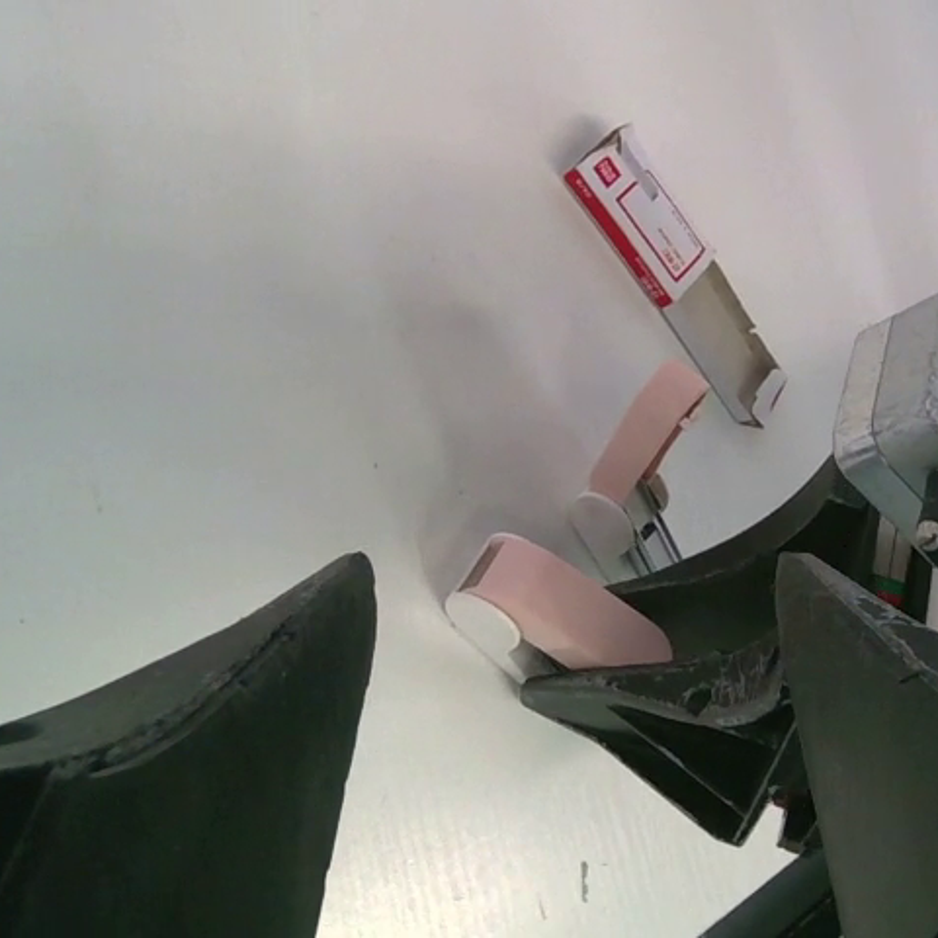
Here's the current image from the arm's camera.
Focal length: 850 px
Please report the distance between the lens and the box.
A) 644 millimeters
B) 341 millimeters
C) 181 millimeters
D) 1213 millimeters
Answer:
B
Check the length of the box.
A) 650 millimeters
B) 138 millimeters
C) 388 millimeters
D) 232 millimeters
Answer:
B
